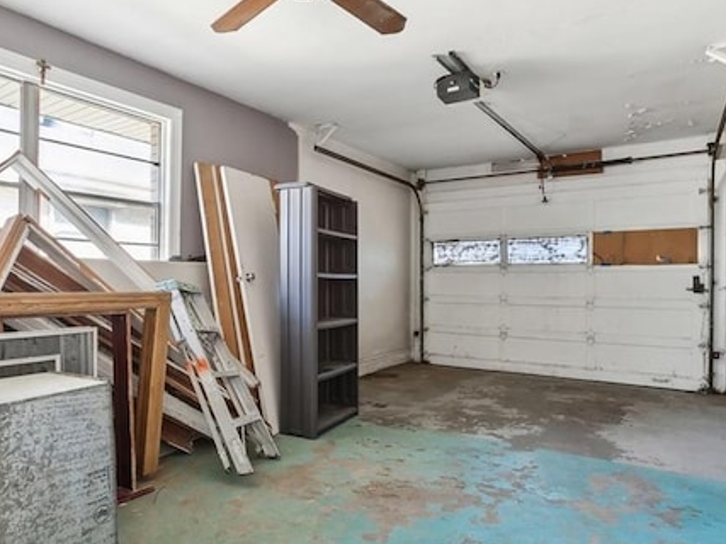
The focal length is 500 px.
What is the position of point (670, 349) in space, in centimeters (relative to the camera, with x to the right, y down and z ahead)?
(343, 87, 592)

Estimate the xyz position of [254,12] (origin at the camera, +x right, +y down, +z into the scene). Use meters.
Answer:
(-0.53, -1.24, 2.35)

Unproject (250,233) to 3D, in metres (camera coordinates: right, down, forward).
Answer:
(-0.93, -0.31, 3.99)

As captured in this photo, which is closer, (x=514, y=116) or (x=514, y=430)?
(x=514, y=430)

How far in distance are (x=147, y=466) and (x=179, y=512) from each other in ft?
1.63

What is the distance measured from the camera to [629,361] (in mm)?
6138

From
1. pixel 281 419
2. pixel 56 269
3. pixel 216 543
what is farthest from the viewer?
pixel 281 419

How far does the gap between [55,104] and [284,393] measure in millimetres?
2596

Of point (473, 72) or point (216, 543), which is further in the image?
point (473, 72)

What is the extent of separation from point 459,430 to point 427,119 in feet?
9.72

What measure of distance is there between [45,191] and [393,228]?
4.73m

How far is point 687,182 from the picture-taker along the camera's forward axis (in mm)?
5882

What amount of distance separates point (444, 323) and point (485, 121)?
3.05 meters

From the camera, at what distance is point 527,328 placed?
6654 millimetres

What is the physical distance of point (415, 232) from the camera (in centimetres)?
736

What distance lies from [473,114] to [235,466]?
378cm

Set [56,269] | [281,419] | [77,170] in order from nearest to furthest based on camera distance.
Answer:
[56,269] < [77,170] < [281,419]

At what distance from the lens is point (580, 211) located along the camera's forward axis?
6400mm

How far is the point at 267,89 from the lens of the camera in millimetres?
4090

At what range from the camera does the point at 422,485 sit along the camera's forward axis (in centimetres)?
291

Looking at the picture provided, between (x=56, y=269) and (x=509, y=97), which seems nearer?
(x=56, y=269)

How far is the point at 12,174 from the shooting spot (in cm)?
286

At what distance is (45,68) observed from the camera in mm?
2921
